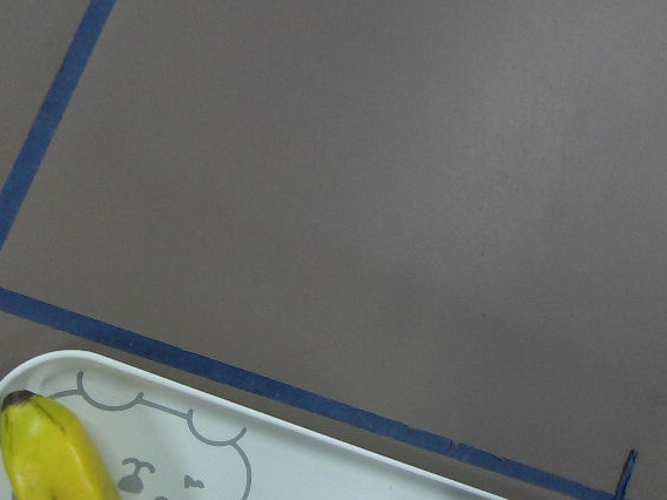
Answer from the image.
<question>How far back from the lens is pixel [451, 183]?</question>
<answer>33.0 centimeters</answer>
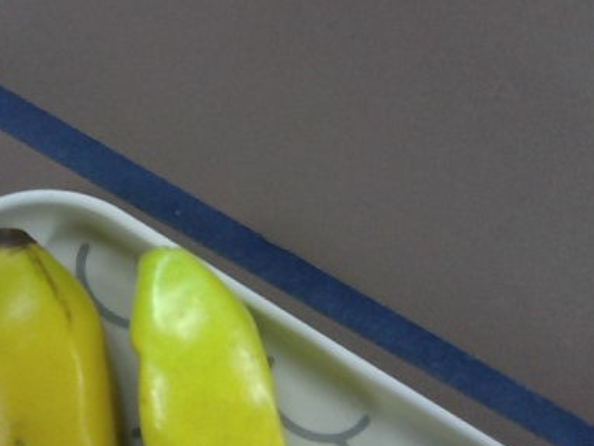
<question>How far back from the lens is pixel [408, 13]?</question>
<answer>20.1 centimeters</answer>
